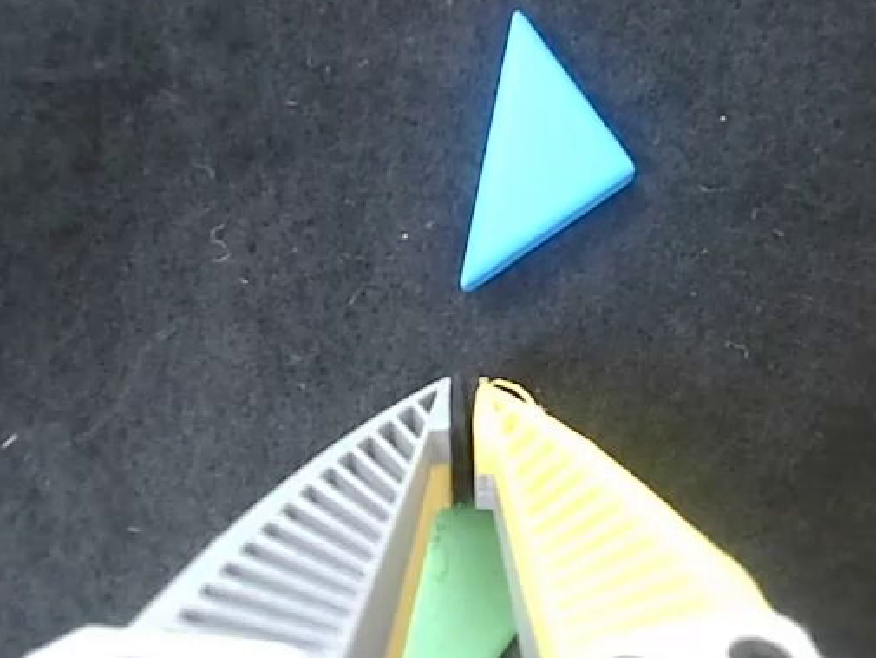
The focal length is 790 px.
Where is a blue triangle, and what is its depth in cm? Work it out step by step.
Pixel: (538, 155)
Endpoints: (485, 149), (631, 178)
Size in the image = √((631 − 485)² + (178 − 149)²) = 149 px
Real size ≈ 2.4 cm
Distance = focal length × real size / size in the image = 790 × 2.4 / 149 = 12.7 cm
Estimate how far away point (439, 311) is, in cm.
13.4
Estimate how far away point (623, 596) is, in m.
0.086
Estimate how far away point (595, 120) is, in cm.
12.6
